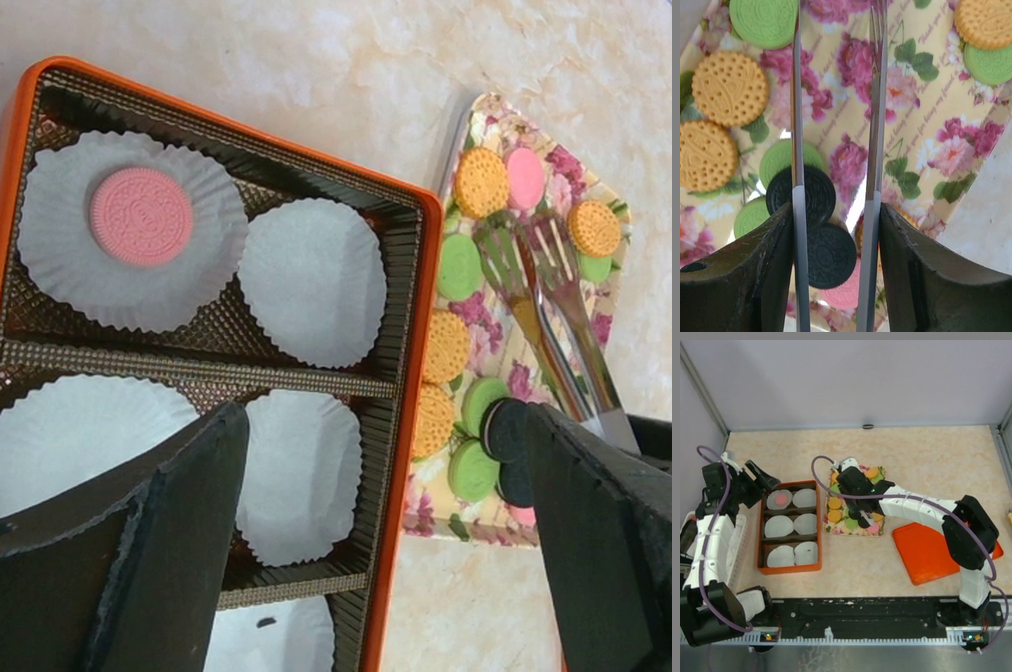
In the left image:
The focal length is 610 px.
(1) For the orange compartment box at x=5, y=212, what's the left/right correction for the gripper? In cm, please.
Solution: 13.0 centimeters left to line up with the orange compartment box at x=5, y=212.
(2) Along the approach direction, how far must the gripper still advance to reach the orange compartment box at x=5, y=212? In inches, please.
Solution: I'd say 3.3 inches.
